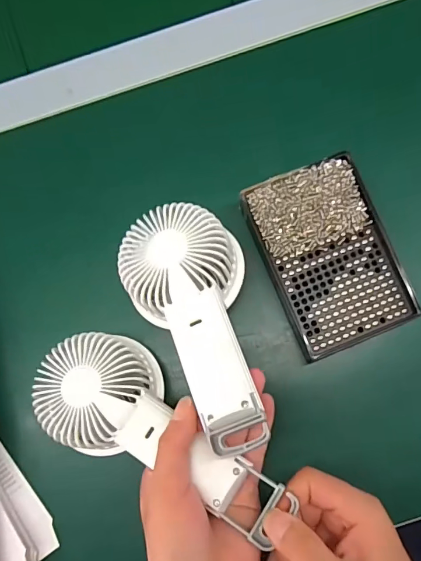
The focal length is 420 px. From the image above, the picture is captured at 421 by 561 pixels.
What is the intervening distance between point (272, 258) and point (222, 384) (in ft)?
0.375

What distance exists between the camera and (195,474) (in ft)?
0.814

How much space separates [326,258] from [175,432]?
6.80 inches

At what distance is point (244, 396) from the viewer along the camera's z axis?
0.248 m

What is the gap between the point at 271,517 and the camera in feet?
0.772

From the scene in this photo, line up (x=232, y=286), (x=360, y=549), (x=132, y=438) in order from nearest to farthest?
(x=360, y=549) < (x=132, y=438) < (x=232, y=286)

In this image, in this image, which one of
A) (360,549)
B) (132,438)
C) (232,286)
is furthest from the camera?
(232,286)

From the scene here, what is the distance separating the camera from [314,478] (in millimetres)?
250

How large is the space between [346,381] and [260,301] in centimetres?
10.1

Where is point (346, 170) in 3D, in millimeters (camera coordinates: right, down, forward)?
(103, -81, 327)

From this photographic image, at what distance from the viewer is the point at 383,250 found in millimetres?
320

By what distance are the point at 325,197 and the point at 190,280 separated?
0.124 metres

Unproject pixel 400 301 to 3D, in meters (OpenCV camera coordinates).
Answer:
(0.144, 0.016, 0.311)

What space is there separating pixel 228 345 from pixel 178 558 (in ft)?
0.420

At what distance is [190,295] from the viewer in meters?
0.281

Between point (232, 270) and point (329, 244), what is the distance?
0.080 meters

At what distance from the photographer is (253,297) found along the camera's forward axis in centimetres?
35.7

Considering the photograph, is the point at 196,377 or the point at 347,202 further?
the point at 347,202

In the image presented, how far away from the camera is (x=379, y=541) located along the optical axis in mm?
228

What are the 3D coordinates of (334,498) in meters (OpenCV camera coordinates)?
(0.078, 0.136, 0.240)

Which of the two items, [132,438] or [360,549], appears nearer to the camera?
[360,549]

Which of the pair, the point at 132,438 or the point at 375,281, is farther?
the point at 375,281

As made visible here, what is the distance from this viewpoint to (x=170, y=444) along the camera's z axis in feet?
0.810
